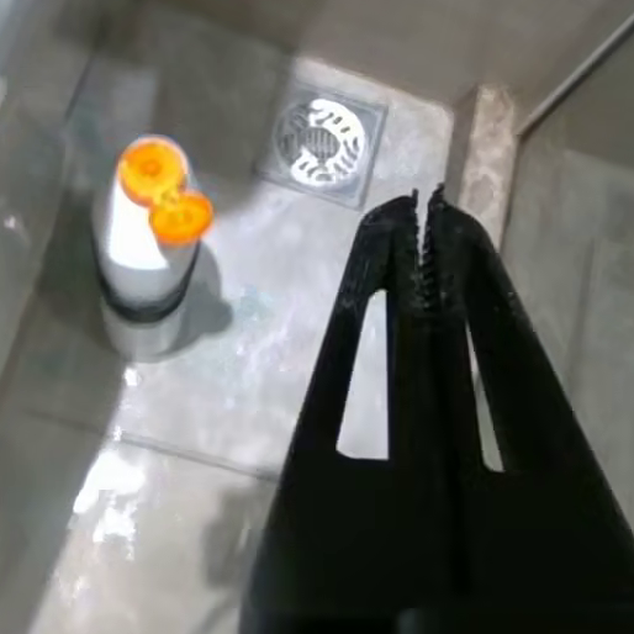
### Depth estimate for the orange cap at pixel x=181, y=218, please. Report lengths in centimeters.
about 38.0 cm

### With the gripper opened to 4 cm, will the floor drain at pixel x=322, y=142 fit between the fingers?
no

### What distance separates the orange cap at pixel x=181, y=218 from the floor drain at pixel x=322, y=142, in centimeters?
about 34.1 cm

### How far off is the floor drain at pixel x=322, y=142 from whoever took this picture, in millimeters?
about 704 mm

